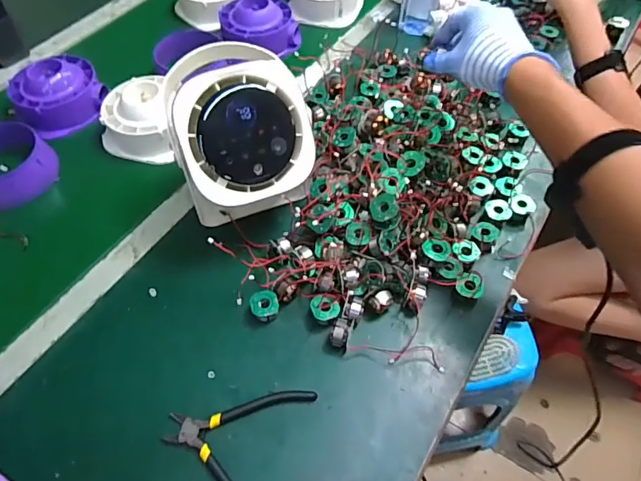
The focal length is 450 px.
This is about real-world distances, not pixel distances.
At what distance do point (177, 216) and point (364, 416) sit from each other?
34.3cm

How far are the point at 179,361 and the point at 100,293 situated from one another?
0.14 meters

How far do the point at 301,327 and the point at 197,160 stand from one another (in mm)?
215

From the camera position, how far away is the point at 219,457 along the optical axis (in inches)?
16.77

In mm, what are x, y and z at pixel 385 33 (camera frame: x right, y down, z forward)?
(118, -380, 841)

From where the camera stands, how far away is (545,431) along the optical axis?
1.15m

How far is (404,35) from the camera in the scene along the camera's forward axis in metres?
0.84

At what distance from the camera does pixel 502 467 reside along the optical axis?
1.10 meters

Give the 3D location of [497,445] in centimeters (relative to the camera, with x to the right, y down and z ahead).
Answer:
(44.5, 51.6, 116.3)

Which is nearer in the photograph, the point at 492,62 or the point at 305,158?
the point at 492,62

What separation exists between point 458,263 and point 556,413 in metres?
0.90

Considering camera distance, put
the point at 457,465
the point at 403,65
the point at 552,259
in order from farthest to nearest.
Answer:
the point at 457,465 → the point at 552,259 → the point at 403,65

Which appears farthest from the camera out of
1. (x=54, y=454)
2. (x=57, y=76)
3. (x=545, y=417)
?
(x=545, y=417)

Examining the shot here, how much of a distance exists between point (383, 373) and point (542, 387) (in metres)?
0.95

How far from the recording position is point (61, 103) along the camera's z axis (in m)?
0.67

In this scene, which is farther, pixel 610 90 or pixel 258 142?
pixel 610 90

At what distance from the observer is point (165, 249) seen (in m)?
0.56

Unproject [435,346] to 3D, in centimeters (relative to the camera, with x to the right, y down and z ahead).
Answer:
(12.3, 11.4, 49.3)

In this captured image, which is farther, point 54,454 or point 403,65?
point 403,65

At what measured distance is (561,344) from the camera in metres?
1.21

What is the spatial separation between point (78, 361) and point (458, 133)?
55.1cm

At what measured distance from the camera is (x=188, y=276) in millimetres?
538

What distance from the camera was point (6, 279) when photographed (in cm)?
57.1
